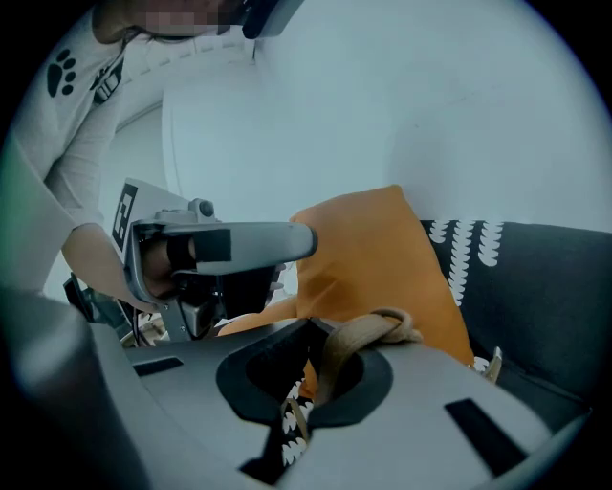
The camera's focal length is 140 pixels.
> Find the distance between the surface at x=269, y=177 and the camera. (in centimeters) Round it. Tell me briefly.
128 centimeters or so.
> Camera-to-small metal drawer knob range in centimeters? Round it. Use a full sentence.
I can't answer that: there isn't a small metal drawer knob in the photo.
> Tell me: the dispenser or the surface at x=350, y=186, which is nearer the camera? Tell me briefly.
No dispenser in view, so I can't say.
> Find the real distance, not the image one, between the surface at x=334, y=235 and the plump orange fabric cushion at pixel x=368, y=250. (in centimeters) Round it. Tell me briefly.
~9 centimeters
